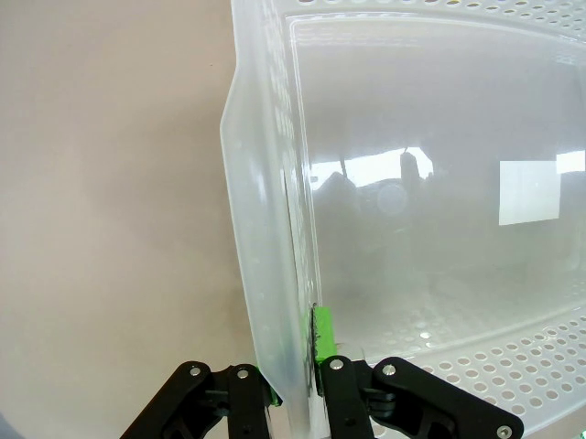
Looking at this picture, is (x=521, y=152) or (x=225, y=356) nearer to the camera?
(x=521, y=152)

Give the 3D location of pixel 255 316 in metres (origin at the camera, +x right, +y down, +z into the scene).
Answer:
(-0.011, 0.026, 0.090)

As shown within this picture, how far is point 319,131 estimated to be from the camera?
158 millimetres

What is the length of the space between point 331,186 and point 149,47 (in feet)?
0.405

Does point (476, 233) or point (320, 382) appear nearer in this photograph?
point (320, 382)

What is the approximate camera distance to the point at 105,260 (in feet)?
0.602

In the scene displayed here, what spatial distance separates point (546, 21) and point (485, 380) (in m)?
0.218

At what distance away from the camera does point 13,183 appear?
0.574ft

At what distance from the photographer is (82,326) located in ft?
0.655

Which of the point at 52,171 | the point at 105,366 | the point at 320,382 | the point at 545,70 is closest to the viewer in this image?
the point at 320,382

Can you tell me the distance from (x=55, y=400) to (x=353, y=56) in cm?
37.4

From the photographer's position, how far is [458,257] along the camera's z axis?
176mm

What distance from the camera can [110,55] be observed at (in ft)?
0.494

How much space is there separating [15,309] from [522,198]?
0.385 metres

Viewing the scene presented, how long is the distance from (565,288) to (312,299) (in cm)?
19.5

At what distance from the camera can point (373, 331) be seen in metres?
0.193

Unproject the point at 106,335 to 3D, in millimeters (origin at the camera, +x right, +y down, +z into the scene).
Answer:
(-131, 78, 199)

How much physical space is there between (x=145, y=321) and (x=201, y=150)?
115mm

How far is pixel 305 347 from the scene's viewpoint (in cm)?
11.0

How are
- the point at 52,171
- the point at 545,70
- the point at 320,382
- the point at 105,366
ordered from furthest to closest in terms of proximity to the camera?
1. the point at 105,366
2. the point at 52,171
3. the point at 545,70
4. the point at 320,382

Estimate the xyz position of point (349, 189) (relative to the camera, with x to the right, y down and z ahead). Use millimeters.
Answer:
(28, -17, 165)

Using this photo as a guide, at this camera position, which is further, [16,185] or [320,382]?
[16,185]

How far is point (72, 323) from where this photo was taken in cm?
20.0
